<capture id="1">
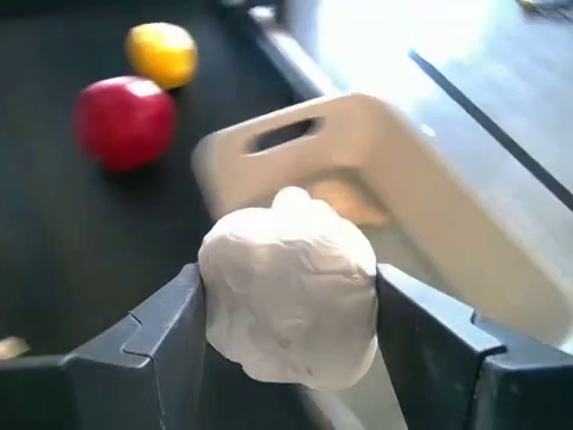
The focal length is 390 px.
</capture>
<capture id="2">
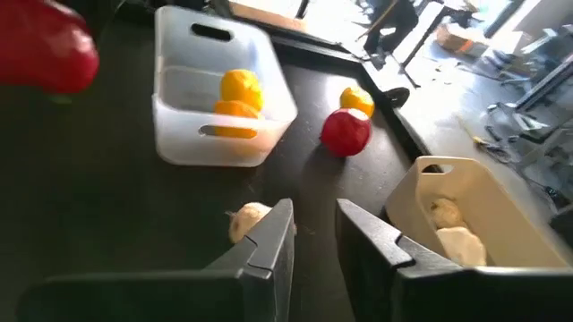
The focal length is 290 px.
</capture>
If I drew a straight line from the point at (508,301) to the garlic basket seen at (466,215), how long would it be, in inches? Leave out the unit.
17.4
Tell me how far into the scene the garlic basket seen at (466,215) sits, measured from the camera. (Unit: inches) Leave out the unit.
16.3
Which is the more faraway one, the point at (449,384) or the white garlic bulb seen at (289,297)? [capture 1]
white garlic bulb seen at (289,297)
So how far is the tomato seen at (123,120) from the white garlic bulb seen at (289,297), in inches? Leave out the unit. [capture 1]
9.1
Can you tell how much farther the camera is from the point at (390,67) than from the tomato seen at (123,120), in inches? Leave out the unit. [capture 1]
62.3
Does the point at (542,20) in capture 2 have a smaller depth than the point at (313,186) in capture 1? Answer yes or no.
no
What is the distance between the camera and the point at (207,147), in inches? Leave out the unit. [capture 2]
11.8
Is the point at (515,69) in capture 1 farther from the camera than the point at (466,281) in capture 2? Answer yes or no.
yes
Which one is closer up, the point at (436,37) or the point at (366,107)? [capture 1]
point at (366,107)
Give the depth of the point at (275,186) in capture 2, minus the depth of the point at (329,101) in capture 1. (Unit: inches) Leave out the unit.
2.9
